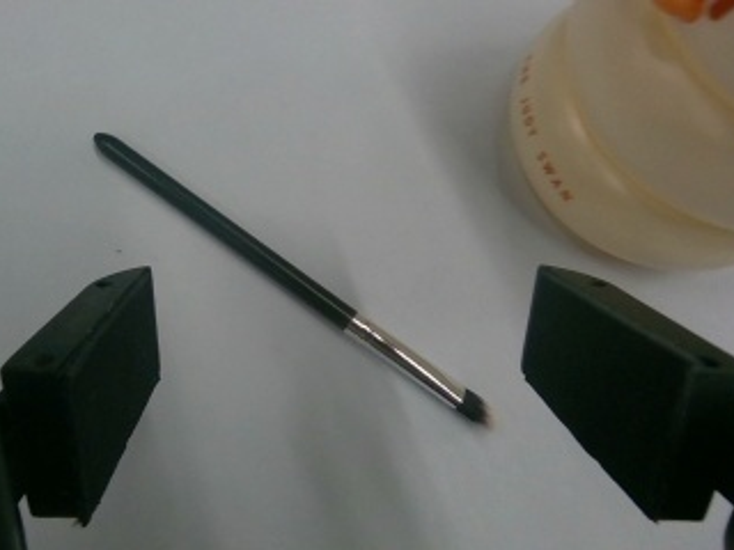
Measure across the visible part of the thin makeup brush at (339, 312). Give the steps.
Real span: about 15.4 cm
Edges: (94, 137), (488, 418)
Span in pixels = sqrt((488 - 94)^2 + (418 - 137)^2) = 484 px
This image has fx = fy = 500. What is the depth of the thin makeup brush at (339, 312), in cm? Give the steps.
Depth = focal length * real span / span in pixels = 500 * 15.4 / 484 = 15.9 cm
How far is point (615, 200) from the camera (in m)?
0.14
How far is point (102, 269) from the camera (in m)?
0.16
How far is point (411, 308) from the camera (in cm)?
16.1
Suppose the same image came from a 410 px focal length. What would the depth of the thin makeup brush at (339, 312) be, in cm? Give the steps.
Depth = focal length * real span / span in pixels = 410 * 15.4 / 484 = 13.0 cm
